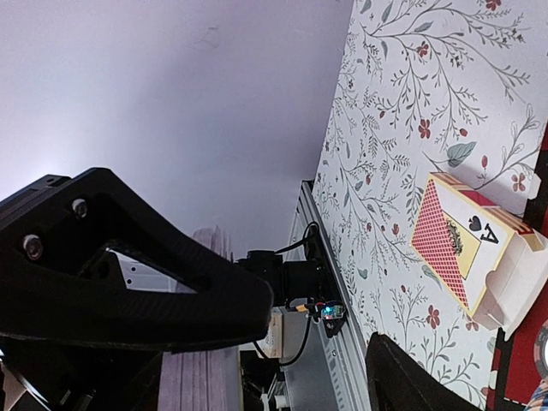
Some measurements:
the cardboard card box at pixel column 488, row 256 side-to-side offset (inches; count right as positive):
4.8
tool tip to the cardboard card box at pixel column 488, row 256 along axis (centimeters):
4.6
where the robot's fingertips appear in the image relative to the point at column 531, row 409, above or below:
above
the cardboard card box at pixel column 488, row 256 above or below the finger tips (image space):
above
